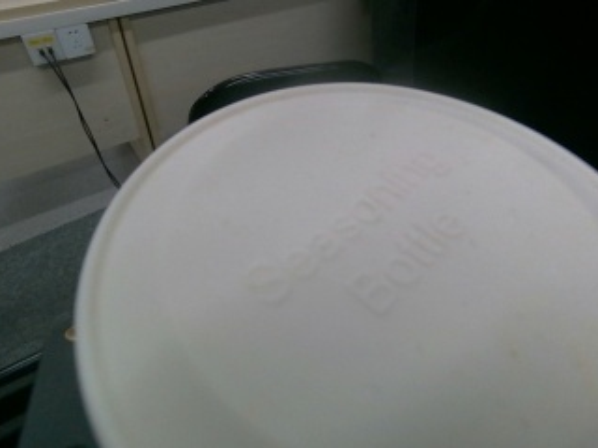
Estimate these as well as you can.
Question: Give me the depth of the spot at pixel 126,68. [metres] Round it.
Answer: About 1.3 meters

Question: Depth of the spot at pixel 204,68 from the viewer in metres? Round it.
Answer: About 1.5 meters

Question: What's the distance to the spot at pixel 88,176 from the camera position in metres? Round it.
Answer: About 1.6 meters

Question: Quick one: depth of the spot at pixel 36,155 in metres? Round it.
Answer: About 1.3 meters

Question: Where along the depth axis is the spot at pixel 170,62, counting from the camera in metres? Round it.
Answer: About 1.4 meters

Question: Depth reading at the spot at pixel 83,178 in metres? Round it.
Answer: About 1.6 meters

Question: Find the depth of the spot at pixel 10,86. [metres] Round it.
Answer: About 1.2 meters

